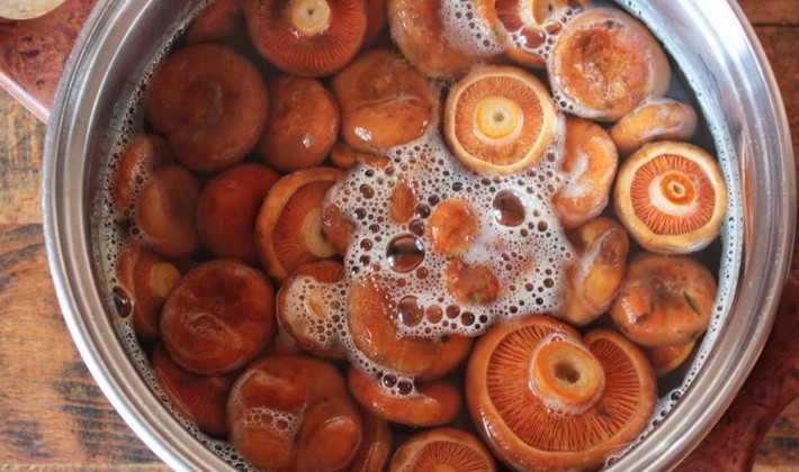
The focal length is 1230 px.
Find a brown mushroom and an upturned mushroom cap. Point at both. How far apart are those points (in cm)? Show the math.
Brown mushroom: pixel (208, 106), depth ≈ 45.7 cm
Upturned mushroom cap: pixel (607, 64), depth ≈ 46.3 cm
Offset in the image plane ≈ 15.0 cm
Depth offset = 46.3 - 45.7 = 0.6 cm
Total distance = √(offset in the image plane² + depth offset²) = √(15.0² + 0.6²) = 15.0 cm
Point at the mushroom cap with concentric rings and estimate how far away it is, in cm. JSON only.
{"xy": [671, 197], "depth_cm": 44.9}
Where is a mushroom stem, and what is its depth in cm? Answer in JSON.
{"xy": [565, 375], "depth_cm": 43.2}
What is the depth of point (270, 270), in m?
0.451
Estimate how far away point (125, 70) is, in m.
0.453
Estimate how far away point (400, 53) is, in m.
0.470
